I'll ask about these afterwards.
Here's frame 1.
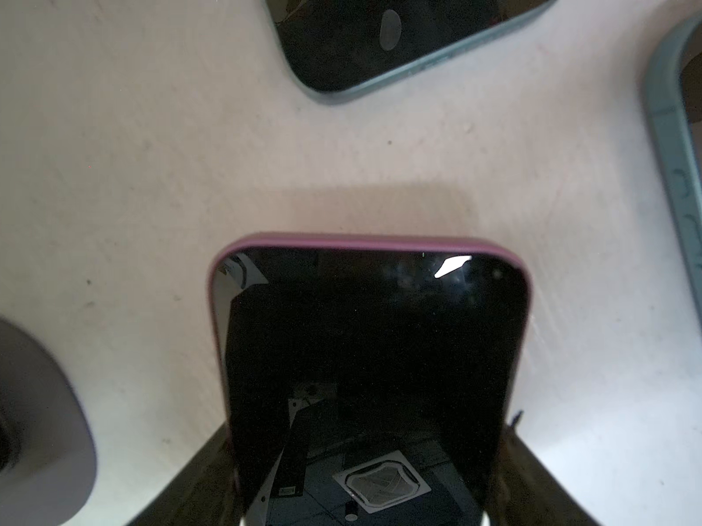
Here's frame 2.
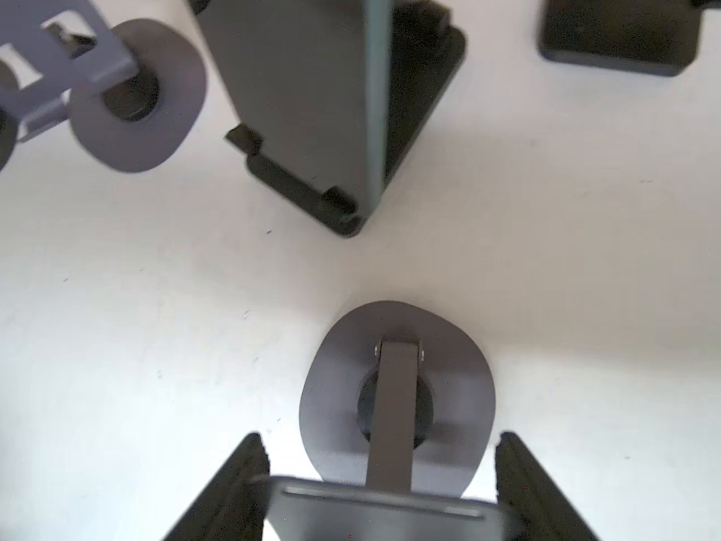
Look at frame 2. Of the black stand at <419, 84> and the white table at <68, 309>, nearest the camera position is the black stand.
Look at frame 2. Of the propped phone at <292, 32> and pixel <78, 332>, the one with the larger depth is pixel <78, 332>.
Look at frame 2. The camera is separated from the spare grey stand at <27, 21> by 15 centimeters.
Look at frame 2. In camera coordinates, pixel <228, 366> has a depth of 20 centimeters.
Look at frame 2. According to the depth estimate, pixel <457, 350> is 16 centimeters from the camera.
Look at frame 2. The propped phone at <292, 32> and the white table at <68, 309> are 21 centimeters apart.
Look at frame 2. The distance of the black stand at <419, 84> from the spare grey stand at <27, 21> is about 16 centimeters.
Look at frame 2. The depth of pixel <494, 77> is 18 centimeters.
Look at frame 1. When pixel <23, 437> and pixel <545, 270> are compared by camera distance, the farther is pixel <23, 437>.
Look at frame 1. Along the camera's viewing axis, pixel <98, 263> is 9 centimeters out.
